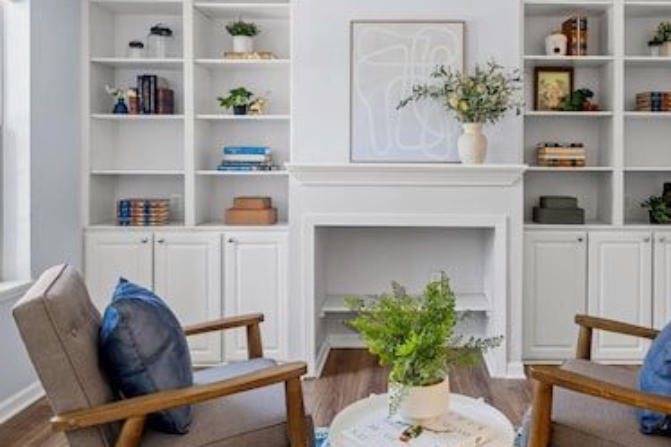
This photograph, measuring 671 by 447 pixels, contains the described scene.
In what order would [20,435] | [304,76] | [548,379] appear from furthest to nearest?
[304,76] > [20,435] > [548,379]

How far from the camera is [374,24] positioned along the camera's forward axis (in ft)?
11.0

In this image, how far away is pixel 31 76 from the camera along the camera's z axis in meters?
3.17

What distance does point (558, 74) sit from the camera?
3.55 m

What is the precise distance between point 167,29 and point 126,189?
113 centimetres

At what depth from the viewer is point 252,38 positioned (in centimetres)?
371

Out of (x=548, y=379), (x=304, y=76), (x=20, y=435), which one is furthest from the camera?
(x=304, y=76)

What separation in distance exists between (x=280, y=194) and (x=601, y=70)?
7.79 feet

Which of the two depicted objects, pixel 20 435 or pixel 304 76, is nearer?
pixel 20 435

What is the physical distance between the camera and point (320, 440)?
2697 millimetres

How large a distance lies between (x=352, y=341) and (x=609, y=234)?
6.05 feet

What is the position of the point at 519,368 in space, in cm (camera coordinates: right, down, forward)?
(111, 87, 334)

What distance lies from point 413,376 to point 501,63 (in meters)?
2.25

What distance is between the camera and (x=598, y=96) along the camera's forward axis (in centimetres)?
362

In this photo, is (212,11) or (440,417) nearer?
(440,417)

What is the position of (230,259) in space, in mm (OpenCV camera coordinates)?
(-631, 210, 3614)

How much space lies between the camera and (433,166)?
319 cm

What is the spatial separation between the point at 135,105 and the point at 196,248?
3.40ft

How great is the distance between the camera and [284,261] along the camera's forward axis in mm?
3566

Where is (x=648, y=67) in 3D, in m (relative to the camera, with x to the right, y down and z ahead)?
(2.14, -1.06, 3.54)

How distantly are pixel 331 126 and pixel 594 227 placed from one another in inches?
69.5

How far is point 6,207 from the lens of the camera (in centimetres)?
323

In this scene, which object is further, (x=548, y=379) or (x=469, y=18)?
(x=469, y=18)
